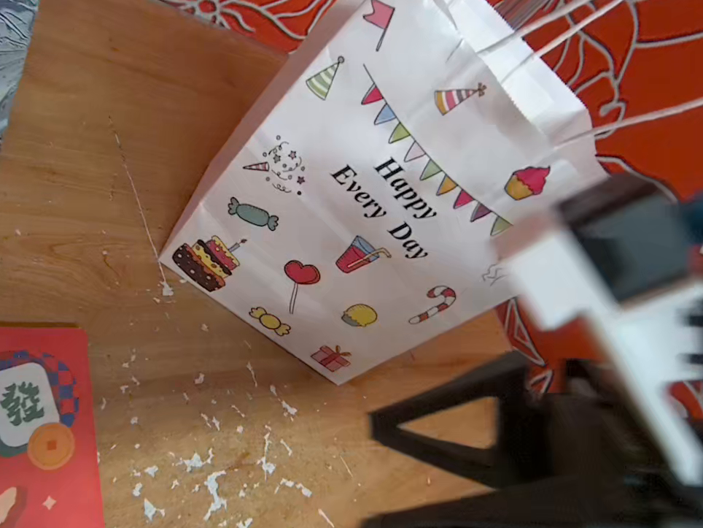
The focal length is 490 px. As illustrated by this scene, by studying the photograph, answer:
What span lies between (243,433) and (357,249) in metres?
0.163

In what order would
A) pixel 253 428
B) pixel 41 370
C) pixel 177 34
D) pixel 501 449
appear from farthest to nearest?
pixel 177 34, pixel 253 428, pixel 41 370, pixel 501 449

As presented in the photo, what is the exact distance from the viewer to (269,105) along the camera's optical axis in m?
0.350

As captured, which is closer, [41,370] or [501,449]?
[501,449]

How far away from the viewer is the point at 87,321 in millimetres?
327

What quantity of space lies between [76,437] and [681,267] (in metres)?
0.307

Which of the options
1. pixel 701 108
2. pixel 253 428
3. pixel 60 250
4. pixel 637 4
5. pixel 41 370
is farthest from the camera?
pixel 637 4

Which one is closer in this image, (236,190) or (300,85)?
(300,85)

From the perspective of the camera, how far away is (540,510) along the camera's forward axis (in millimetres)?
173

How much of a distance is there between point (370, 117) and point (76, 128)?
10.34 inches

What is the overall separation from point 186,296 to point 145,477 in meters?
0.145

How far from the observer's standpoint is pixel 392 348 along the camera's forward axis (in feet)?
1.417

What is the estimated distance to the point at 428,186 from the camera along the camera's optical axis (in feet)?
1.128

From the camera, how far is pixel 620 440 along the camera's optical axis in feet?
0.636

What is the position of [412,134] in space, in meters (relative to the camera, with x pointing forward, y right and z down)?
(0.327, 0.035, -0.075)

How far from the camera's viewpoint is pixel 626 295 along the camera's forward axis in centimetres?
17.6

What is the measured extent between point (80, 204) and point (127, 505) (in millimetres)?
221

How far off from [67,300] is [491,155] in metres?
0.299

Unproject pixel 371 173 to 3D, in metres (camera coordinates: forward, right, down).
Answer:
(0.342, 0.010, -0.056)

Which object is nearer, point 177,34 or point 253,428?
point 253,428

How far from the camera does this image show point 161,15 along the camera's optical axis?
1.834 feet

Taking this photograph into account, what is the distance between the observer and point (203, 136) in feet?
1.677

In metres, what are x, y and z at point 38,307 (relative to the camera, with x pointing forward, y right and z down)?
(0.306, -0.218, 0.028)
